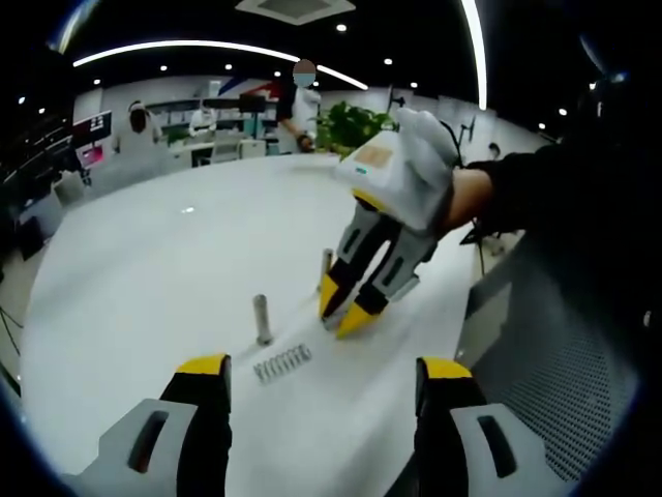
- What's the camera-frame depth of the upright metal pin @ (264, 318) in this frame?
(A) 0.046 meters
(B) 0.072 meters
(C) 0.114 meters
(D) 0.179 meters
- (D)
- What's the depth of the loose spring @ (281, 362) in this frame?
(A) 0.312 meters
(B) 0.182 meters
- (B)
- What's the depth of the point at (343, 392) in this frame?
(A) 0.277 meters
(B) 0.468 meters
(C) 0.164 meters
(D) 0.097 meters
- (C)
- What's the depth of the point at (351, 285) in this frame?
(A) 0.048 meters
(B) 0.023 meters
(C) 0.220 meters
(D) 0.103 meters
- (C)
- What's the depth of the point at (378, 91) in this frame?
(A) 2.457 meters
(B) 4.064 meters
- (B)
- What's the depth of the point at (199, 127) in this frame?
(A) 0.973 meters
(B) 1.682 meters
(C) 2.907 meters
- (C)
